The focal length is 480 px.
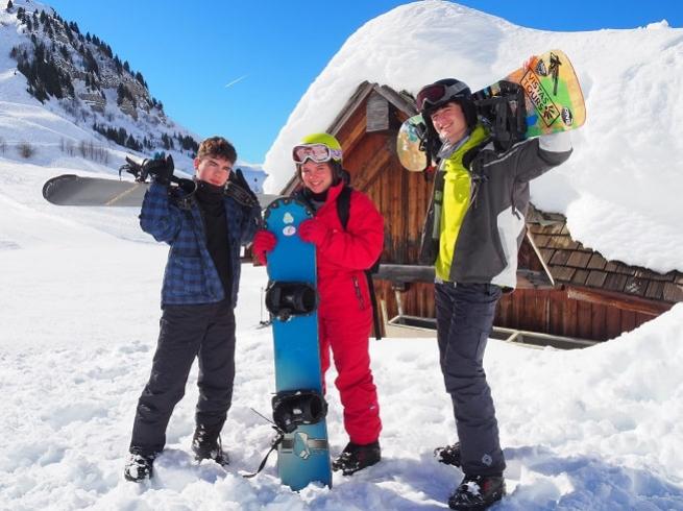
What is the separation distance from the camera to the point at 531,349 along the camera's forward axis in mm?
4750

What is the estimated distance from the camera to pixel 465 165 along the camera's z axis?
2.50 meters

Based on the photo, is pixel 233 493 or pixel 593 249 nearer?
pixel 233 493

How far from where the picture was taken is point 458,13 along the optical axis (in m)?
8.80

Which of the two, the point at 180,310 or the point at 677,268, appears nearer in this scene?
the point at 180,310

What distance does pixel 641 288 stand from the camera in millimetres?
5301

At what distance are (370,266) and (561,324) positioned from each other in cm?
475

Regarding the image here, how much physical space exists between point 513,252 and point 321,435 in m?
1.48

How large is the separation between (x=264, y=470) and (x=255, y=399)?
119cm

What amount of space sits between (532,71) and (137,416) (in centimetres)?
304

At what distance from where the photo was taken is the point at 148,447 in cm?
288

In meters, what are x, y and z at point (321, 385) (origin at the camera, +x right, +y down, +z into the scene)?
(-0.12, 0.77, 2.88)

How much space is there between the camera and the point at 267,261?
9.97 feet

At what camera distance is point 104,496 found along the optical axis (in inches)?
103

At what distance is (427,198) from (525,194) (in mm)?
5232

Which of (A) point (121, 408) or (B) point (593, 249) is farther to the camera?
(B) point (593, 249)

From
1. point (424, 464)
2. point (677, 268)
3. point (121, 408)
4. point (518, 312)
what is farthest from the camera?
point (518, 312)

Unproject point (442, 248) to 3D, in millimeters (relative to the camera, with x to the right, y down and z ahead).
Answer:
(562, -38, 2682)

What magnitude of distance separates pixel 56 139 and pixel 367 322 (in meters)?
89.9

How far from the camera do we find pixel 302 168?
306 cm

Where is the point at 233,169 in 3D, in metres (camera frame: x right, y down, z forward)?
(-0.70, -0.56, 3.14)

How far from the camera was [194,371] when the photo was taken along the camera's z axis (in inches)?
201

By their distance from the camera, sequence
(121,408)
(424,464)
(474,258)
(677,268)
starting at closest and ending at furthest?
(474,258), (424,464), (121,408), (677,268)
